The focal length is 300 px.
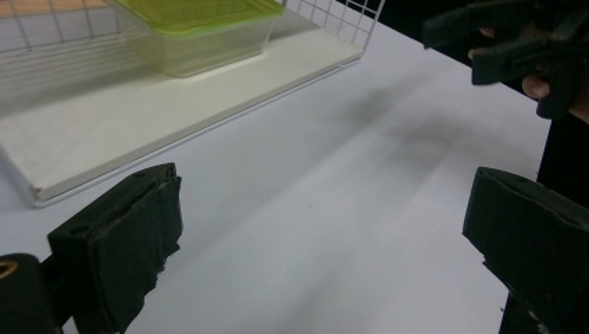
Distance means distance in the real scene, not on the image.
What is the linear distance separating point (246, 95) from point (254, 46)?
3.21 inches

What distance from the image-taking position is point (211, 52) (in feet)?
0.938

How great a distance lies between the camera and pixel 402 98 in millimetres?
376

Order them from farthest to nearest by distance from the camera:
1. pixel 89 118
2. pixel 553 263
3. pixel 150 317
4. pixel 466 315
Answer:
pixel 89 118 > pixel 466 315 > pixel 150 317 > pixel 553 263

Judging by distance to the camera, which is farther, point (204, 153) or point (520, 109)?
point (520, 109)

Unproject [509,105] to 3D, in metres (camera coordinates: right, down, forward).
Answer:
(0.311, -0.090, 0.434)

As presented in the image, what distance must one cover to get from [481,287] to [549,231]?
0.177 metres

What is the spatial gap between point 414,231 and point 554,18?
0.189 meters

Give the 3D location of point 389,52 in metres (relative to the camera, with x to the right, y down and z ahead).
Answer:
(0.150, -0.182, 0.475)

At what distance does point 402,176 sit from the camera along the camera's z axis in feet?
0.897

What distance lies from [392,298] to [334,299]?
0.039m

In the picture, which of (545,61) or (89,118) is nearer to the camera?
(545,61)

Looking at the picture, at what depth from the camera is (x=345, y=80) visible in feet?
1.236

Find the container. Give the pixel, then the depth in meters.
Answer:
[202, 31], 0.250 meters

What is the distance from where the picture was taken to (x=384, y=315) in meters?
0.181

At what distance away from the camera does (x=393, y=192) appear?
256 millimetres

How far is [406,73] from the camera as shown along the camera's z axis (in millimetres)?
432

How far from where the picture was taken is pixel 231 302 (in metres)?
0.168
